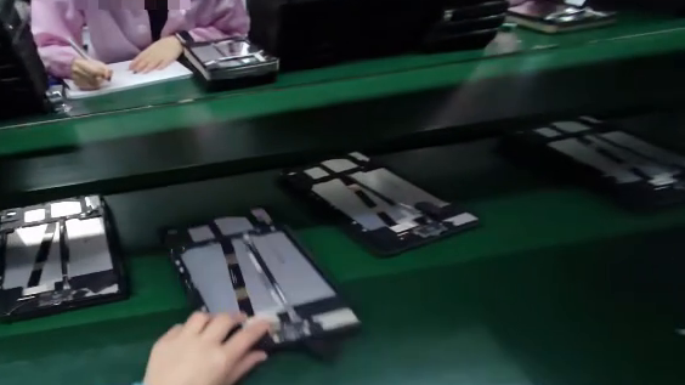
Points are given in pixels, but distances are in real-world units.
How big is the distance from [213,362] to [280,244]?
22.2 centimetres

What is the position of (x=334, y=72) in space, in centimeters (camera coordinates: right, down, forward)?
(-3.3, -34.1, 103.8)

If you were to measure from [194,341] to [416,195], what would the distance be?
428mm

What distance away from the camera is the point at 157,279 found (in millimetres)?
396

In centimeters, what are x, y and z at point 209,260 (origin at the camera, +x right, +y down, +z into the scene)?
(-14.2, 9.5, 42.1)

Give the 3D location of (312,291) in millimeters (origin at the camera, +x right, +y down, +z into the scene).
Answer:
(-24, 133, 406)

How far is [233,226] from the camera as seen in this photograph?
483 mm

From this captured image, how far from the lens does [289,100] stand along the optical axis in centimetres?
95.9

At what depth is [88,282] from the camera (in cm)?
36.8

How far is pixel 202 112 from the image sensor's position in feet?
2.891

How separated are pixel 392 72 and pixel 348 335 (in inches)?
34.06

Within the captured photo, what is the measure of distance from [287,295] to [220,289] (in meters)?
0.071

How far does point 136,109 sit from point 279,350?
74.5 centimetres

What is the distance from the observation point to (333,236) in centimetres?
51.1

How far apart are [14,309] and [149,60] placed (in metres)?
0.922

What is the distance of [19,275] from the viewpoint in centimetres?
35.6

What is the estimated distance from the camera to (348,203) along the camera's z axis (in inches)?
23.18

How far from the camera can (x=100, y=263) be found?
15.66 inches
